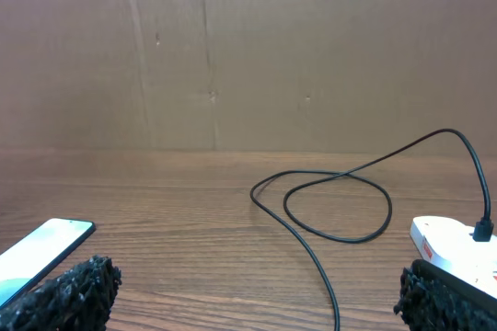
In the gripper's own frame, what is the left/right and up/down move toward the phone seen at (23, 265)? left 27.8cm; down 17.7cm
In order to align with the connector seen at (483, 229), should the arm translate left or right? right
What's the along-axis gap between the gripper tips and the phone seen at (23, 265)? approximately 18.8cm
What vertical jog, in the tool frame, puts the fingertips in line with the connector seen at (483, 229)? down 9.9cm
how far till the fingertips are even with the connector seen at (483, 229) approximately 15.6cm
